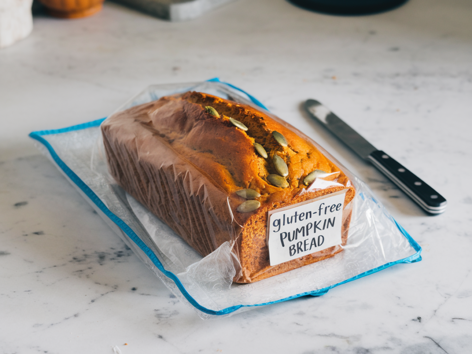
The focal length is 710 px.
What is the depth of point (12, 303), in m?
0.53
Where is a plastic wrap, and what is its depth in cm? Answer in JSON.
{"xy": [220, 262], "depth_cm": 52.3}
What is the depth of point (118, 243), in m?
0.58
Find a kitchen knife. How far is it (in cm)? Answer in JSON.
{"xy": [379, 159], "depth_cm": 65.3}
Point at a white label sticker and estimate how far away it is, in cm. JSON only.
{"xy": [305, 228], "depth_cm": 53.0}
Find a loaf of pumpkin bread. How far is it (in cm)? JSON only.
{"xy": [216, 171], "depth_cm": 53.6}
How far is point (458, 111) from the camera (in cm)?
77.8
